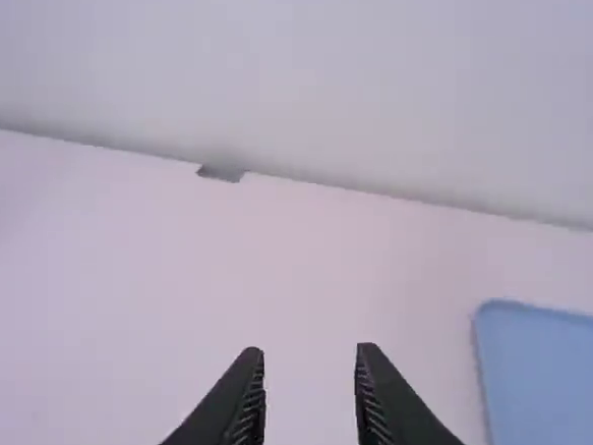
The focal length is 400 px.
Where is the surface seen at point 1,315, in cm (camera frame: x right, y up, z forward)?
(-28.1, -8.8, 38.6)

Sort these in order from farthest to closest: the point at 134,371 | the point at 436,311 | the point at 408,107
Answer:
the point at 408,107 > the point at 436,311 > the point at 134,371

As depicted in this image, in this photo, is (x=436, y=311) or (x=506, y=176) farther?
(x=506, y=176)

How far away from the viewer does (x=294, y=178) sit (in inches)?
24.24

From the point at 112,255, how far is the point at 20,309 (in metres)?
0.097

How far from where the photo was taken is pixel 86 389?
13.21 inches

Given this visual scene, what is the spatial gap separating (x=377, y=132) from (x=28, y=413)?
1.566 feet

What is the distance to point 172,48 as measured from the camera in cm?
52.9

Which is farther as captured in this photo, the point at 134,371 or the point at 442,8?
the point at 442,8

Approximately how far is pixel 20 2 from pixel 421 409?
2.261 feet

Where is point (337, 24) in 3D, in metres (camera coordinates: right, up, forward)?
(0.048, 0.234, 0.469)

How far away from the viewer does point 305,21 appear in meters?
0.474

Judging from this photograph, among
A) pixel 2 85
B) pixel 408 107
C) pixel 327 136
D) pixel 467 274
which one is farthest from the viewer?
pixel 2 85

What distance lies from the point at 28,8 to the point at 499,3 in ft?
1.938

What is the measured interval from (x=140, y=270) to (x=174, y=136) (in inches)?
10.06

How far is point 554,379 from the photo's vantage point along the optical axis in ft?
1.165

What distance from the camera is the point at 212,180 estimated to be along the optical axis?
56.9 cm

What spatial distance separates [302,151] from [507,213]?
0.314m

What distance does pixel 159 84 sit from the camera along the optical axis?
565mm

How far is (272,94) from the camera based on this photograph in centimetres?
53.9

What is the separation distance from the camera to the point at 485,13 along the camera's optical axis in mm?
428

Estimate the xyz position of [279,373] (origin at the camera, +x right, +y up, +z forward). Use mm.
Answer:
(-15, -133, 354)

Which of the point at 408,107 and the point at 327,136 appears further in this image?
the point at 327,136
